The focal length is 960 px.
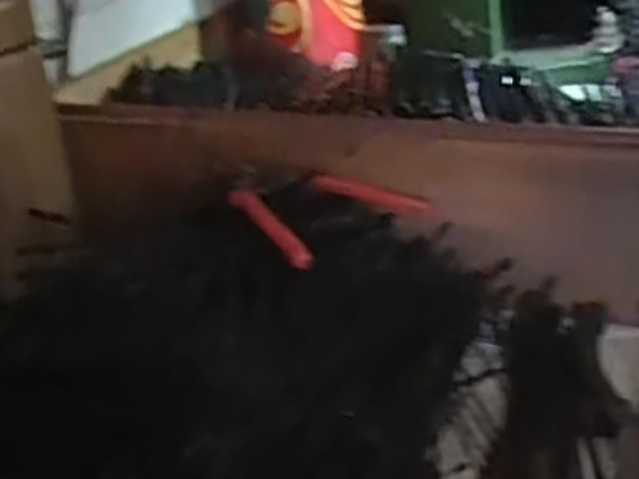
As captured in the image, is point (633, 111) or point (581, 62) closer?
point (633, 111)

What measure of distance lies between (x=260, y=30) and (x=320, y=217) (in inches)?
15.16

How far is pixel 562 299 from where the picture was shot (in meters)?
0.593

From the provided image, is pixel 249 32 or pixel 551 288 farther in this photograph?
pixel 249 32

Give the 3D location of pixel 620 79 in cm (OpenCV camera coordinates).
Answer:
(30.2, -16.1, 98.4)

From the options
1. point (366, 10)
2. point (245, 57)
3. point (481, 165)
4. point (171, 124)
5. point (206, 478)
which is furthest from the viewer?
point (366, 10)

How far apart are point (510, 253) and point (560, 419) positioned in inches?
5.52

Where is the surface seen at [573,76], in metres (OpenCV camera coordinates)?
(0.257, -0.165, 0.990)

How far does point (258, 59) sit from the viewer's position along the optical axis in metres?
0.950

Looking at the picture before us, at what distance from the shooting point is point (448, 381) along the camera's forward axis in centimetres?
52.8

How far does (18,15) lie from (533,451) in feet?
1.163

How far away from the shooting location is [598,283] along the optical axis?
577 mm

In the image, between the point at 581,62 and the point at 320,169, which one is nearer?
the point at 320,169

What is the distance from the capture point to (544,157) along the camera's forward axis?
55.4cm

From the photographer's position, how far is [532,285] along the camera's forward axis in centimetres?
59.6

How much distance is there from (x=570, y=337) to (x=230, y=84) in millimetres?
400

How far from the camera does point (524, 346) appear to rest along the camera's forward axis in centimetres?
55.8

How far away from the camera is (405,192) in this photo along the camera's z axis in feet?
1.958

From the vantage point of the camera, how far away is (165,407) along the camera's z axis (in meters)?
0.436

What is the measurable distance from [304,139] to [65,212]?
0.512ft

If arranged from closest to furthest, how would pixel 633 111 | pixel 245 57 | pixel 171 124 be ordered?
1. pixel 171 124
2. pixel 633 111
3. pixel 245 57

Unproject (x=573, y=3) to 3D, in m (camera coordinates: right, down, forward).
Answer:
(0.273, -0.254, 1.050)

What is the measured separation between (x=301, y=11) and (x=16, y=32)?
1.515 ft
